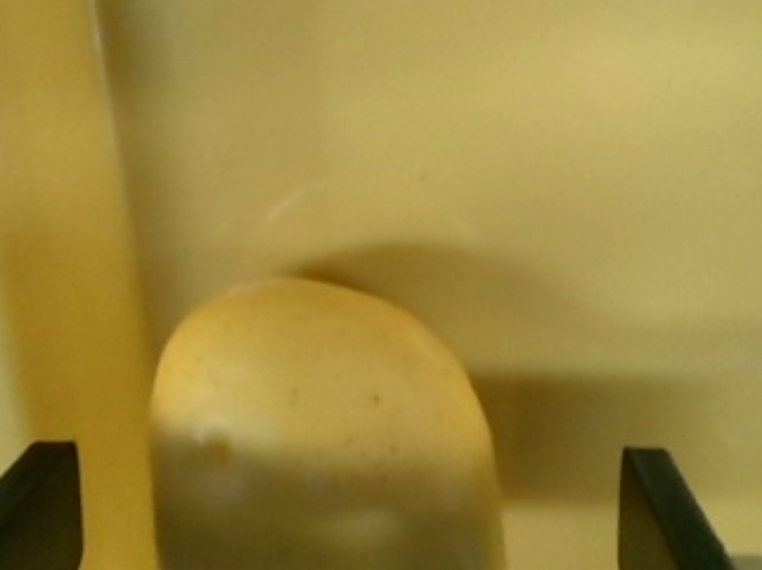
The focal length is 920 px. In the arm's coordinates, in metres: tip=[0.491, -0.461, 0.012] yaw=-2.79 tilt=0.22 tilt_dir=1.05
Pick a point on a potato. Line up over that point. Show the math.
Potato: pixel (330, 495)
Going straight down, the gripper lands at: (352, 505)
Error right in the image ≈ 0.001 m
Error up in the image ≈ 0.014 m
Image right, in the arm's axes = (cos(yaw), sin(yaw)) = (cos(-2.79), sin(-2.79)) = (-0.939, -0.344)
Image up, in the arm's axes = (-sin(yaw), cos(yaw)) = (0.344, -0.939)
Move = error right × image right + error up × image up = 0.001 × (-0.939, -0.344) + 0.014 × (0.344, -0.939) = (0.004, -0.013) m
Goal = tip + move = (0.491, -0.461) + (0.004, -0.013) = (0.495, -0.474) m
Distance to move = √(0.004² + (-0.013)²) = 0.014 m
Lined up before moving (within 0.02 m)? 0.014 < 0.02, so yes
